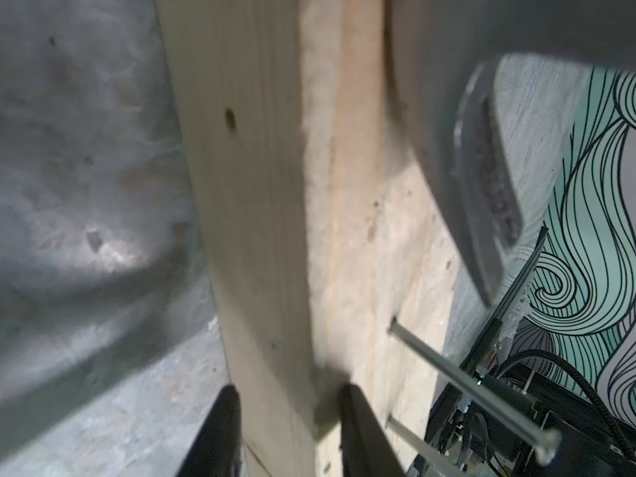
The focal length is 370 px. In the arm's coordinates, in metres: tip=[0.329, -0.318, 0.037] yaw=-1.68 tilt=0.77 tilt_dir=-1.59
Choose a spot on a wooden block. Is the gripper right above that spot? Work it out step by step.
Wooden block: pixel (326, 241)
Going straight down, the gripper lands at: (288, 398)
Error right in the image ≈ -0.001 m
Error up in the image ≈ 0.049 m
Image right, in the arm's axes = (cos(yaw), sin(yaw)) = (cos(-1.68), sin(-1.68)) = (-0.109, -0.994)
Image up, in the arm's axes = (-sin(yaw), cos(yaw)) = (0.994, -0.109)
Move = error right × image right + error up × image up = -0.001 × (-0.109, -0.994) + 0.049 × (0.994, -0.109) = (0.049, -0.004) m
Target = tip + move = (0.329, -0.318) + (0.049, -0.004) = (0.378, -0.322) m
Length of the move = √(0.049² + (-0.004)²) = 0.049 m
Lined up (within 0.02 m)? 0.049 ≥ 0.02, so no
